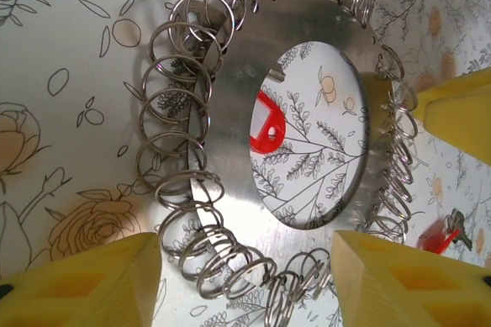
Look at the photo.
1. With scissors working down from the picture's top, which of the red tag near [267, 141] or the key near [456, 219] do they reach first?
the red tag
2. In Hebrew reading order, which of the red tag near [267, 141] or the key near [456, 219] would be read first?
the key
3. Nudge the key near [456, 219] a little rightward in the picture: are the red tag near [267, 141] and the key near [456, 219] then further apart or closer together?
further apart
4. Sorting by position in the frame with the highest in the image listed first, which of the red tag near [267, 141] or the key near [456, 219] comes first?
the red tag
